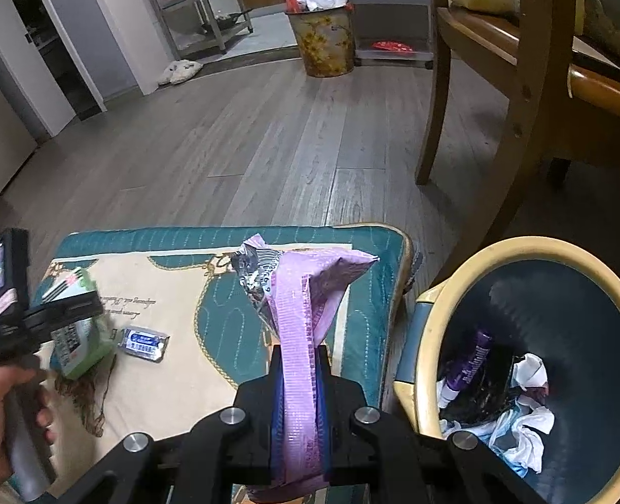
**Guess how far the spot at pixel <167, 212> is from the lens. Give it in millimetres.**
765 mm

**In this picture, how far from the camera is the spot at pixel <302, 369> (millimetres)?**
93 mm

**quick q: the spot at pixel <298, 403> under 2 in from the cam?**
no

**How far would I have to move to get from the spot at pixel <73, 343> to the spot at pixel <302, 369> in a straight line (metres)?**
0.280 m

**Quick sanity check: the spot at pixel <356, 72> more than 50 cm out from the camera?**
yes

